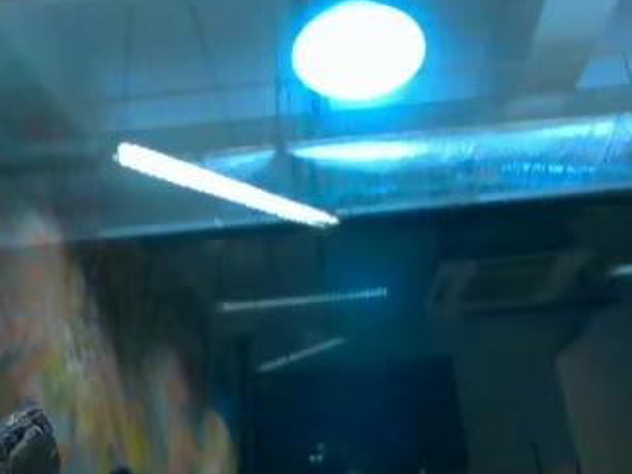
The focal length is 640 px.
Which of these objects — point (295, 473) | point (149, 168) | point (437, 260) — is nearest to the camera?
point (295, 473)

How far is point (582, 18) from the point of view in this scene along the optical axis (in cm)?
105.9

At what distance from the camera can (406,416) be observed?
29.65 inches

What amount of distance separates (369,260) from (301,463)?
0.27m

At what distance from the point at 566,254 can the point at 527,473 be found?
28.3cm

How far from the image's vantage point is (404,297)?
0.82m

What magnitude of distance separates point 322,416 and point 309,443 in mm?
35

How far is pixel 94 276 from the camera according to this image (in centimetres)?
87.0

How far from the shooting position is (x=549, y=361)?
76.5 centimetres

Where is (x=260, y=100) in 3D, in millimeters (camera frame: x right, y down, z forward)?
(-90, -224, 1042)

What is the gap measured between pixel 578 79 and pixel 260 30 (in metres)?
0.54

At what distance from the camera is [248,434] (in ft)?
2.50

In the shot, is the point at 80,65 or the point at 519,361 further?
the point at 80,65

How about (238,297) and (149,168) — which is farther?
(149,168)

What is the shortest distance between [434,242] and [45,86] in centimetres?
69.9

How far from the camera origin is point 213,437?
0.76 meters

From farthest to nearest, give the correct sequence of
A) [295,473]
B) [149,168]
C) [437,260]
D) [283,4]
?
[283,4] → [149,168] → [437,260] → [295,473]

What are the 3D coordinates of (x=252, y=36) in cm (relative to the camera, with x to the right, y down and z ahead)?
(-10.7, -34.4, 108.6)

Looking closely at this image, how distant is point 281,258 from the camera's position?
85.5cm

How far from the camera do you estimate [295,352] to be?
2.618 ft

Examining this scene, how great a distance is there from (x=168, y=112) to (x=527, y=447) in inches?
28.84

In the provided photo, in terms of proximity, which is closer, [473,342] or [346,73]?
[473,342]

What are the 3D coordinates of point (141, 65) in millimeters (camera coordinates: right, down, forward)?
(-293, -290, 1078)
